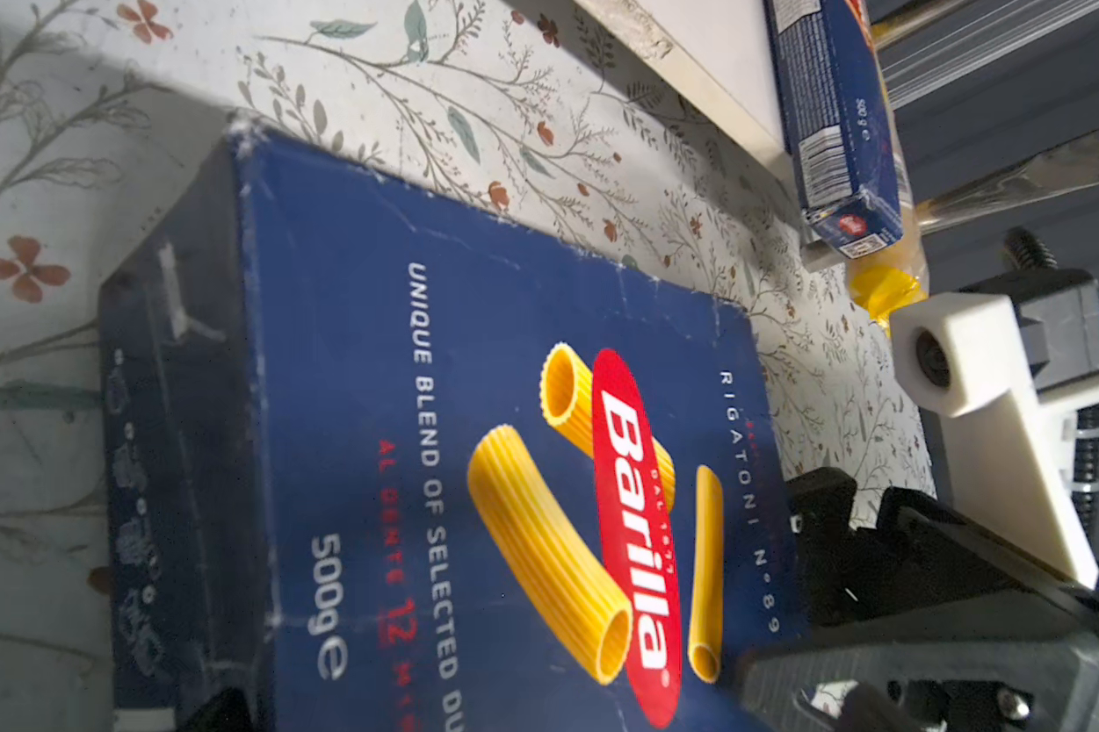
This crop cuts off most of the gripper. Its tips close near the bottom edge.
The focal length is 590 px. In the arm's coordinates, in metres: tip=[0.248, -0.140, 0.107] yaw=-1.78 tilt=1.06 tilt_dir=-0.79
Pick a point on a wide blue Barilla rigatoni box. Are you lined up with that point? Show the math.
Wide blue Barilla rigatoni box: pixel (477, 403)
Where the gripper would land, going straight down: (481, 714)
Gap right in the picture ≈ -0.004 m
Gap up in the picture ≈ 0.052 m
Picture right, in the arm's axes = (cos(yaw), sin(yaw)) = (cos(-1.78), sin(-1.78)) = (-0.208, -0.978)
Picture up, in the arm's axes = (-sin(yaw), cos(yaw)) = (0.978, -0.208)
Move = gap right × picture right + gap up × picture up = -0.004 × (-0.208, -0.978) + 0.052 × (0.978, -0.208) = (0.052, -0.007) m
Goal = tip + move = (0.248, -0.140) + (0.052, -0.007) = (0.300, -0.147) m
Distance to move = √(0.052² + (-0.007)²) = 0.052 m
Lined up (within 0.02 m)? 0.052 ≥ 0.02, so no
